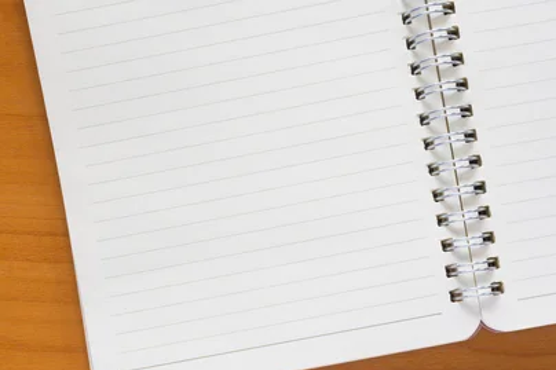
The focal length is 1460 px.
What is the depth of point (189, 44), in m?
0.548
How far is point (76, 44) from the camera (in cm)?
54.8
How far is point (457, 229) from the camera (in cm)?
55.3
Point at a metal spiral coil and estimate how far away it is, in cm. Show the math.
Pixel: (436, 62)
Opposite edges: (410, 68), (463, 57)
Size in the image = √((463 − 410)² + (68 − 57)²) = 54 px
True size ≈ 2.0 cm
Distance = focal length × true size / size in the image = 1460 × 2.0 / 54 = 54.1 cm
